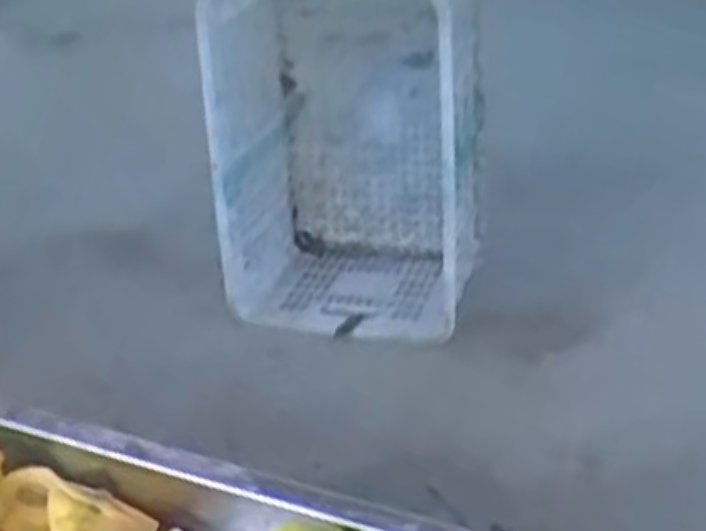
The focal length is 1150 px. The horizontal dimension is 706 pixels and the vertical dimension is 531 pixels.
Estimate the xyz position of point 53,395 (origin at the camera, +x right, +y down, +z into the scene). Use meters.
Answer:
(-0.534, 0.231, 2.027)

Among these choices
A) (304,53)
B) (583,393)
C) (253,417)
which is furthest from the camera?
(253,417)

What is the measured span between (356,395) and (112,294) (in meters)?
0.44

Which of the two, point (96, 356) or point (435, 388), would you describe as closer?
point (435, 388)

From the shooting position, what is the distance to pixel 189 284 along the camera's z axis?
1.75 meters

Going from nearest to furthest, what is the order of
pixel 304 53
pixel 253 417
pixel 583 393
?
pixel 583 393 → pixel 304 53 → pixel 253 417

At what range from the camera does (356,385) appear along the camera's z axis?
1.71 metres

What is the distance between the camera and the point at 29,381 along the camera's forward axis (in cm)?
203.4

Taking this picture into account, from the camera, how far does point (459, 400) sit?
1611mm

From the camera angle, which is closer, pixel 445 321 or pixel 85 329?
pixel 445 321

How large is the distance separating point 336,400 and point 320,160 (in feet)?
1.22

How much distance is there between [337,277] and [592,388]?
0.45 metres

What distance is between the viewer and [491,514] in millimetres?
1374

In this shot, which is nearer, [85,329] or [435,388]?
[435,388]

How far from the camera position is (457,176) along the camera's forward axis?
1612 mm

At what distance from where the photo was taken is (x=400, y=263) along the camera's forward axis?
1.75 meters

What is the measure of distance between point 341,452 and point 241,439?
0.633 ft

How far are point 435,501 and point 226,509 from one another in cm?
71.2

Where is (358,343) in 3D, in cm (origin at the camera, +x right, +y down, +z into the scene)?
(0.7, 11.2, 164.8)

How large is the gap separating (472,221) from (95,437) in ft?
3.41

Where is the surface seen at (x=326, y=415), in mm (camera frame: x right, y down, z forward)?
(-42, 235, 1788)

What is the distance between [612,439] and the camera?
58.17 inches

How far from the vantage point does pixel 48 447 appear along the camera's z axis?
732mm
